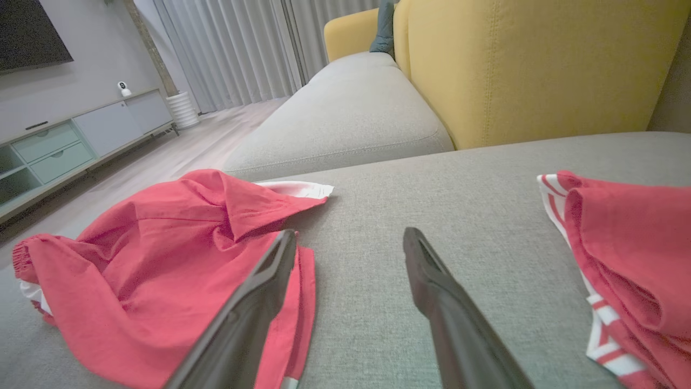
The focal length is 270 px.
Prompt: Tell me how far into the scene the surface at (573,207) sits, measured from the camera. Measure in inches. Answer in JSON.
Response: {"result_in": 6.5}

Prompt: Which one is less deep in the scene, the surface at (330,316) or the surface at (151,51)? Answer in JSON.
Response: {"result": "surface at (330,316)"}

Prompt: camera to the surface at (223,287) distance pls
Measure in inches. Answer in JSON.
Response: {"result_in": 8.2}

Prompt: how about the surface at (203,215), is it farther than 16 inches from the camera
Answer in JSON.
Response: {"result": false}

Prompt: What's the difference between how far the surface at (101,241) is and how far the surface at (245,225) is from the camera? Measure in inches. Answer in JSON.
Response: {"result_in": 1.5}

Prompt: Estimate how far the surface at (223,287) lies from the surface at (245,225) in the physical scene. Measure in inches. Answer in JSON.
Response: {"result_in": 2.0}

